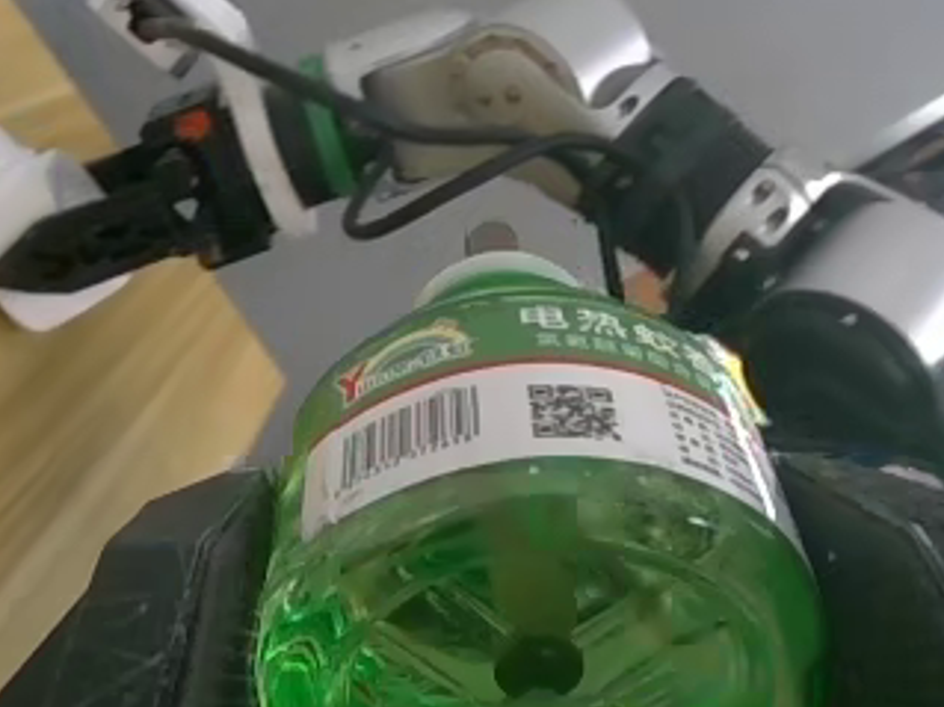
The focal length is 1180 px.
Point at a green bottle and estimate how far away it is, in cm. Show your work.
Pixel: (543, 622)
Opposite edges: (275, 528), (811, 585)
Size in pixels = √((811 - 275)² + (585 - 528)²) = 539 px
Real size ≈ 3.9 cm
Distance from the camera = focal length × real size / size in pixels = 1180 × 3.9 / 539 = 8.5 cm
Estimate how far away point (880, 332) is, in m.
0.33
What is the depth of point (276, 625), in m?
0.09
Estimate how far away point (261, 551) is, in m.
0.09
